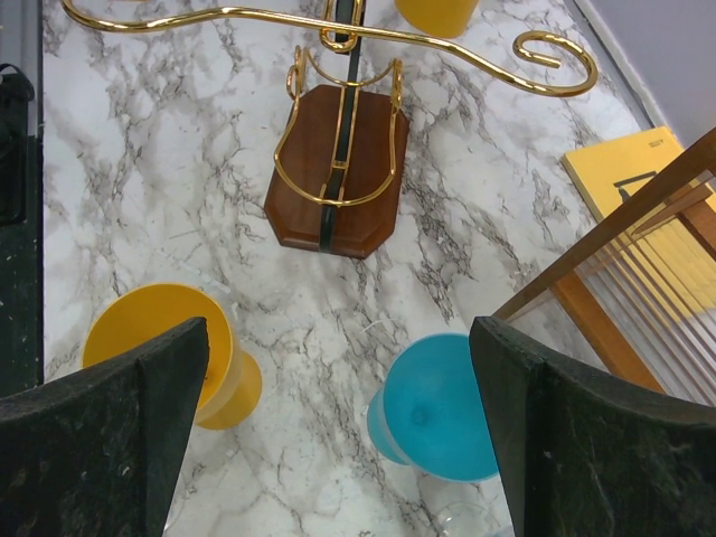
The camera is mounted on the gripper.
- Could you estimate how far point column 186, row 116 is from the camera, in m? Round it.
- 0.51 m
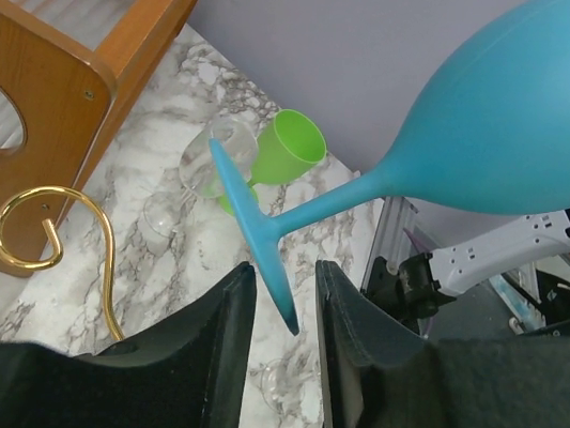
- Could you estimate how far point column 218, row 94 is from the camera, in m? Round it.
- 0.74 m
